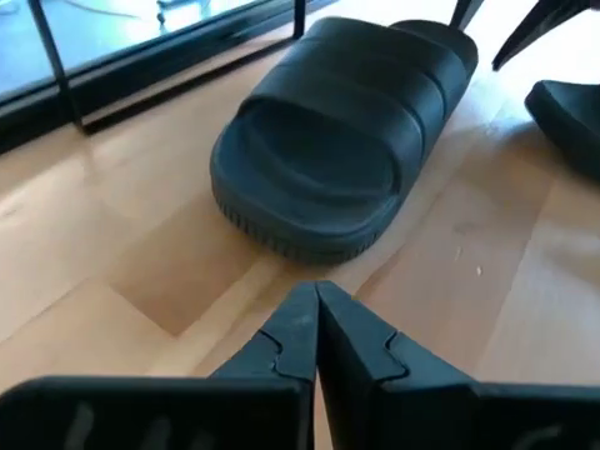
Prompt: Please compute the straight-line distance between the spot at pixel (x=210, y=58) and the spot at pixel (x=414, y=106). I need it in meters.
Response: It's about 0.193 meters.

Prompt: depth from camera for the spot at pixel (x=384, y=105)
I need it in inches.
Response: That's 7.3 inches.

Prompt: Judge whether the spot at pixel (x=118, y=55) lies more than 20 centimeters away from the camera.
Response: Yes.

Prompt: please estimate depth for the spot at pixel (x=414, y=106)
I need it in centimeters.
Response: Its depth is about 19.1 centimeters.

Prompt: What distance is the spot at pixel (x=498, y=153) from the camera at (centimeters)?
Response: Looks like 26.8 centimeters.

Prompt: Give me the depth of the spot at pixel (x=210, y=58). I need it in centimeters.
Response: Maybe 31.7 centimeters.

